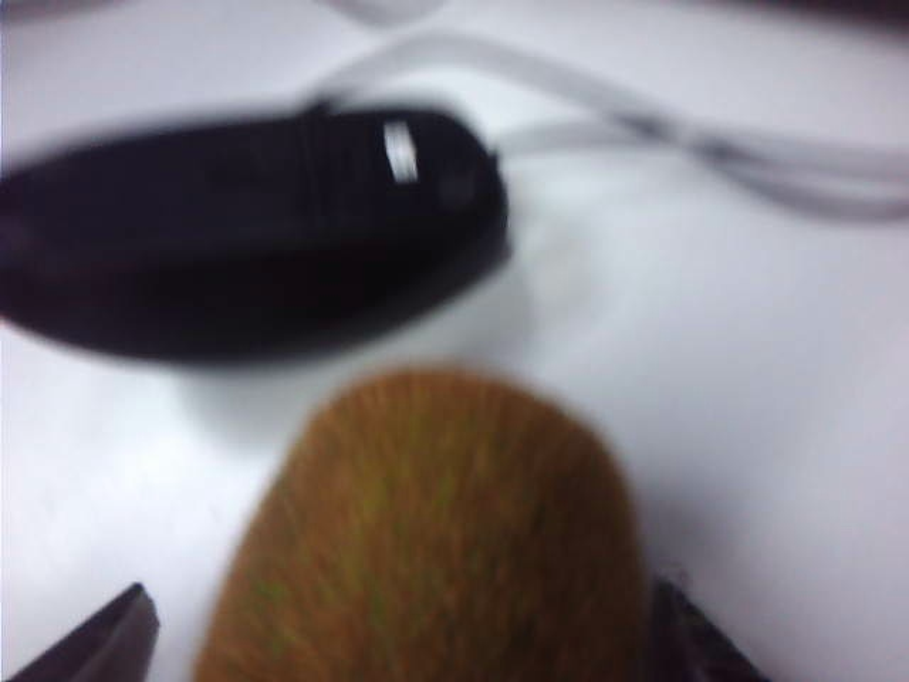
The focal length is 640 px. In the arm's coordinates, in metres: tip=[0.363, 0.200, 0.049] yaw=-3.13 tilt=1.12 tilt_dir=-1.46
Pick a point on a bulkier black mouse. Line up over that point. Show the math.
Bulkier black mouse: pixel (304, 230)
Where the gripper would land: (402, 590)
Error right in the picture: about -0.019 m
Error up in the picture: about 0.061 m
Picture right, in the arm's axes = (cos(yaw), sin(yaw)) = (cos(-3.13), sin(-3.13)) = (-1.000, -0.012)
Picture up, in the arm's axes = (-sin(yaw), cos(yaw)) = (0.012, -1.000)
Move = error right * picture right + error up * picture up = -0.019 * (-1.000, -0.012) + 0.061 * (0.012, -1.000) = (0.020, -0.061) m
New position = tip + move = (0.363, 0.200) + (0.020, -0.061) = (0.383, 0.139) m
Length of the move = sqrt(0.020^2 + (-0.061)^2) = 0.064 m
Lined up already (within 0.02 m)? 0.064 >= 0.02, so no
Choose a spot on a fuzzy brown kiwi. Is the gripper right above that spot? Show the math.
Fuzzy brown kiwi: pixel (441, 536)
Where the gripper would land: (402, 590)
Error right in the picture: about 0.013 m
Error up in the picture: about 0.000 m
Picture right, in the arm's axes = (cos(yaw), sin(yaw)) = (cos(-3.13), sin(-3.13)) = (-1.000, -0.012)
Picture up, in the arm's axes = (-sin(yaw), cos(yaw)) = (0.012, -1.000)
Move = error right * picture right + error up * picture up = 0.013 * (-1.000, -0.012) + 0.000 * (0.012, -1.000) = (-0.013, 0.000) m
New position = tip + move = (0.363, 0.200) + (-0.013, 0.000) = (0.350, 0.200) m
Length of the move = sqrt((-0.013)^2 + 0.000^2) = 0.013 m
Lined up (within 0.02 m)? 0.013 < 0.02, so yes
